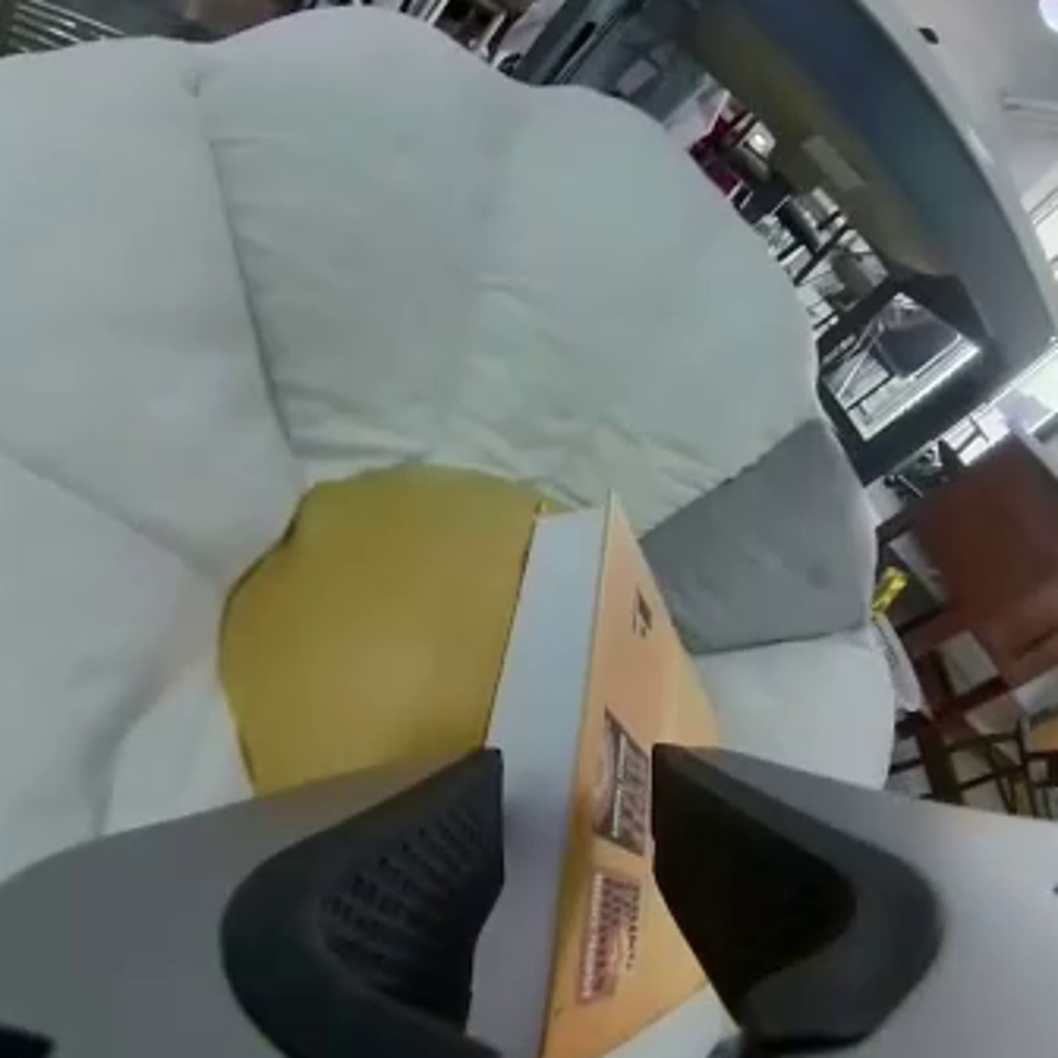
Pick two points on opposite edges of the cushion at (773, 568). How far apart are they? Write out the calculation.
Physical span ≈ 19.3 cm
Endpoints: (729, 478), (807, 636)
Span in pixels = √((807 - 729)² + (636 - 478)²) = 176 px
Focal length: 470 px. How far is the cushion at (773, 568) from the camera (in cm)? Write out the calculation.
Depth = focal length × physical span / span in pixels = 470 × 19.3 / 176 = 51.5 cm
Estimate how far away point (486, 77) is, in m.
0.294
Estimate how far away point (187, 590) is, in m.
0.168
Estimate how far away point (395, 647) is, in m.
0.249
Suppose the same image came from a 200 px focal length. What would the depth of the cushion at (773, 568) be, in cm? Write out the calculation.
Depth = focal length × physical span / span in pixels = 200 × 19.3 / 176 = 21.9 cm
